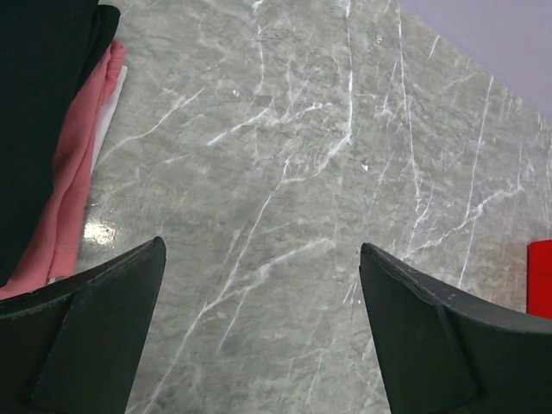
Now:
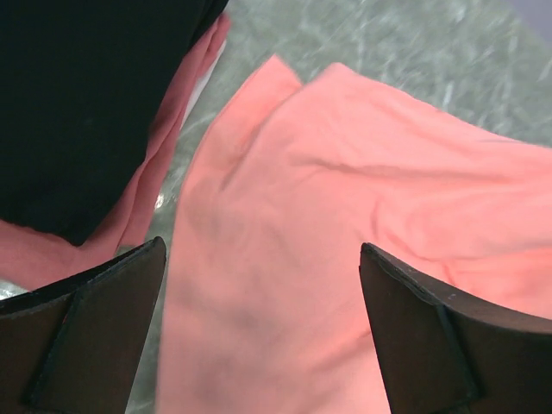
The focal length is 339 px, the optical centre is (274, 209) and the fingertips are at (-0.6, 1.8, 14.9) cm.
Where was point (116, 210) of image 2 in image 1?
[37, 245]
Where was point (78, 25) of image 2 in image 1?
out of view
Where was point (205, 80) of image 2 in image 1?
[112, 107]
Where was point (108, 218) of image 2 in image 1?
[28, 255]
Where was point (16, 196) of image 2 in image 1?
out of view
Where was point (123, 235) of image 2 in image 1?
[51, 268]
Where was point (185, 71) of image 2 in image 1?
[83, 104]
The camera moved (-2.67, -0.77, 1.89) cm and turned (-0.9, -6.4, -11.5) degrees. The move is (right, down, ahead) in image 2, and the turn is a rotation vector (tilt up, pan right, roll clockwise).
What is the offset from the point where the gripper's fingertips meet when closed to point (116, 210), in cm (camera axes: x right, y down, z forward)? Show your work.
In image 1: (37, 245)
Lens distortion: small, but there's too little parallax to triangulate reliably
Depth ≈ 18.3 cm
Right of the camera = (x − centre x) × depth / focal length = (116 − 274) × 18.3 / 339 = -8.5 cm
Down from the camera = (y − centre y) × depth / focal length = (210 − 209) × 18.3 / 339 = 0.1 cm
Offset = (right, down, depth) − fingertips = (-8.5, 0.1, 18.3) − (-0.6, 1.8, 14.9) = (-7.9, -1.7, 3.4) cm
If I closed now, would that point be between the fingertips? no
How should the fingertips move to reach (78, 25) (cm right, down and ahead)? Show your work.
In image 1: out of view, so can't triangulate
Depth ≈ 15.2 cm
Right of the camera ≈ -9.0 cm
Down from the camera ≈ -8.4 cm
Offset = (right, down, depth) − fingertips = (-9.0, -8.4, 15.2) − (-0.6, 1.8, 14.9) = (-8.4, -10.2, 0.3) cm
If I closed now, would that point be between the fingertips? no
